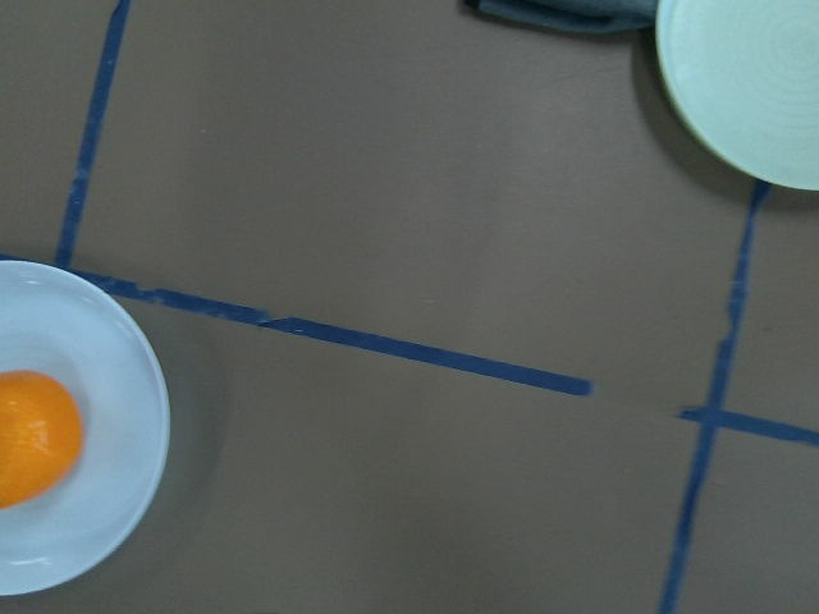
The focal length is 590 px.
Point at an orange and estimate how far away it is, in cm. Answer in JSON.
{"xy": [41, 422], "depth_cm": 31.6}
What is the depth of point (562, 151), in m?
0.354
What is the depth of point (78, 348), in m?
0.350
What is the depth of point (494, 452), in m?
0.350
